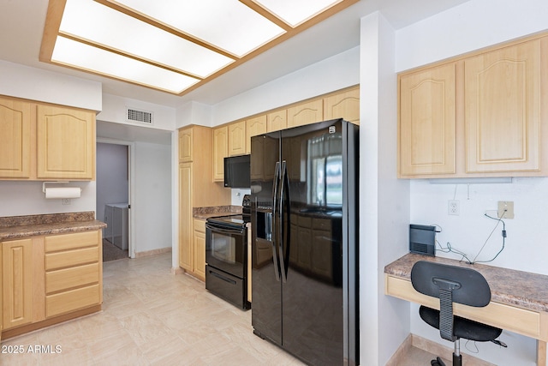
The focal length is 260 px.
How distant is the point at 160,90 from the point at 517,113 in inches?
138

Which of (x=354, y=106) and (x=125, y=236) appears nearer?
(x=354, y=106)

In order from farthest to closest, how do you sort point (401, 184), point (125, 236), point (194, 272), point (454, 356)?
point (125, 236)
point (194, 272)
point (401, 184)
point (454, 356)

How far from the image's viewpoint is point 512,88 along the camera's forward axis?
1.66 metres

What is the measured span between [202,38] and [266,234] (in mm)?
1727

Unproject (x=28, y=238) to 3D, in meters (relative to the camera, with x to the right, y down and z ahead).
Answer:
(-2.35, 0.53, 2.49)

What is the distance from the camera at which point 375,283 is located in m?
1.85

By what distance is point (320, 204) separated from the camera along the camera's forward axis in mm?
1892

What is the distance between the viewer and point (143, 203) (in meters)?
5.24

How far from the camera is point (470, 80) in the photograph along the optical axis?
1812mm

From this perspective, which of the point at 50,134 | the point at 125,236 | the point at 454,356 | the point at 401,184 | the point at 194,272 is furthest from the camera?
the point at 125,236

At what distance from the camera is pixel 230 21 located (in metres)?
1.93

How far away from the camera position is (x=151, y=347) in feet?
7.56

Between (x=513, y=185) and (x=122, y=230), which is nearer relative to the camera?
(x=513, y=185)

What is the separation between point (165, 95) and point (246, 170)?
1.57 metres

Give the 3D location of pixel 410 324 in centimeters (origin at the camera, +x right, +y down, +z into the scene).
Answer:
(122, 126, 232)

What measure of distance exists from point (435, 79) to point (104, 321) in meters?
3.82

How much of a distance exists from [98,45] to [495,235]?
3482 mm

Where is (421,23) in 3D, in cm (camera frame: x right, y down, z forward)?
(112, -121, 198)

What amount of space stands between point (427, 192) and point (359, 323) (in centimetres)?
123

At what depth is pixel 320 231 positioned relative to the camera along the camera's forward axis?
1887 millimetres

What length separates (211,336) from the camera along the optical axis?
97.4 inches
